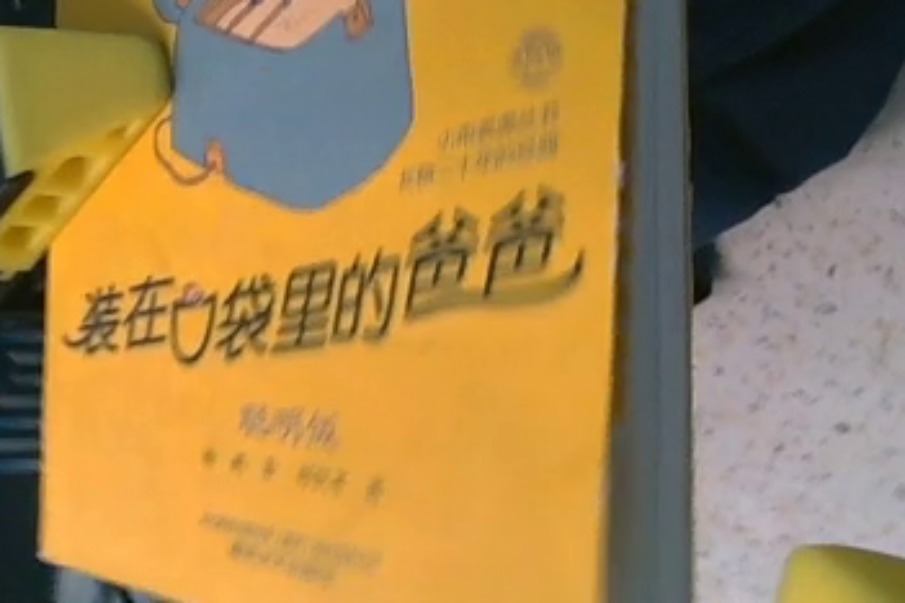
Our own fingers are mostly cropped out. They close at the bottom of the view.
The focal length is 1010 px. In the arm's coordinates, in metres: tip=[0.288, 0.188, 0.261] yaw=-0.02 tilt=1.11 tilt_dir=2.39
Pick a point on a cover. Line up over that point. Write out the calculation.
Cover: at (364, 163)
Where the gripper would land: right of the picture
Error right in the picture ≈ -0.061 m
Error up in the picture ≈ 0.060 m
Picture right, in the arm's axes = (cos(yaw), sin(yaw)) = (cos(-0.02), sin(-0.02)) = (1.000, -0.020)
Picture up, in the arm's axes = (-sin(yaw), cos(yaw)) = (0.020, 1.000)
Move = error right · picture right + error up · picture up = -0.061 · (1.000, -0.020) + 0.060 · (0.020, 1.000) = (-0.060, 0.061) m
New position = tip + move = (0.288, 0.188) + (-0.060, 0.061) = (0.228, 0.249) m
Distance to move = √((-0.060)² + 0.061²) = 0.086 m
Lined up before the move (within 0.02 m)? 0.086 ≥ 0.02, so no
